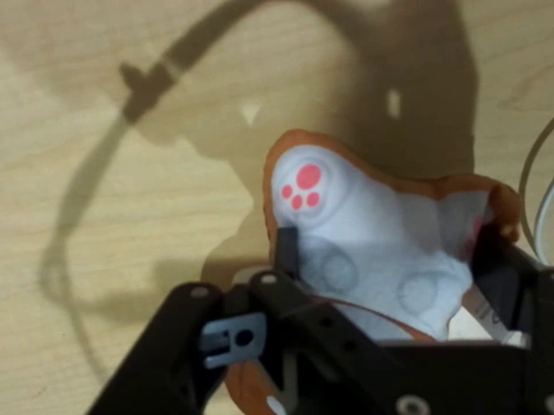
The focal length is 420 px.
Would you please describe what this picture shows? A black gripper is at a brown and white soft toy with a pink paw print, above a light wood-grain surface with dark shadows across it and a thin cable at the right edge.
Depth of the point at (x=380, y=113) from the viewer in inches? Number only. 7.0
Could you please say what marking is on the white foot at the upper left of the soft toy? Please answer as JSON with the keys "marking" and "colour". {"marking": "paw print", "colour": "pink"}
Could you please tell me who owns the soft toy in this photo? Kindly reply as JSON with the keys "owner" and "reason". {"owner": null, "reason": "The photo doesn't show who owns the soft toy, so I can't tell."}
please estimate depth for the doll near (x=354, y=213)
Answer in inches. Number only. 6.0
